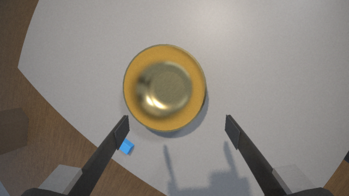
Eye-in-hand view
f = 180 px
The camera depth at the block seen at x=126, y=146 is 0.334 metres.
The spot at x=148, y=79 appears at a camera distance of 0.319 metres.
The depth of the bowl seen at x=164, y=88 is 0.316 metres.
In camera coordinates, the spot at x=14, y=118 has a depth of 1.574 metres.
Between the spot at x=152, y=181 and the spot at x=336, y=94, the more distant from the lens is the spot at x=152, y=181.
